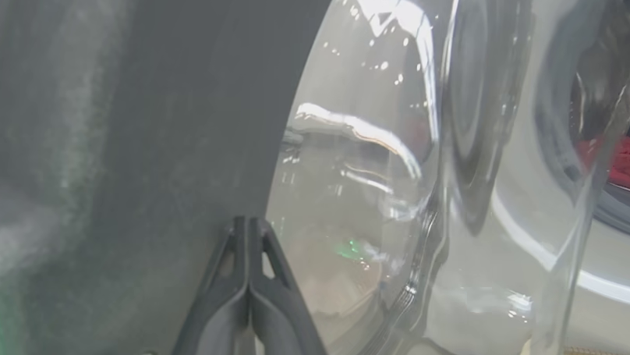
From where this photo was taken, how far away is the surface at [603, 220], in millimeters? 453
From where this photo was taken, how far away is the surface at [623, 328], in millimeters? 485
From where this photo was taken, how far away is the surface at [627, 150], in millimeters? 469
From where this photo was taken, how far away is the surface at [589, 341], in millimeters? 510
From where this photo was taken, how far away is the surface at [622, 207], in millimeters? 440
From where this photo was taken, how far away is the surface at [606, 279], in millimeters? 472
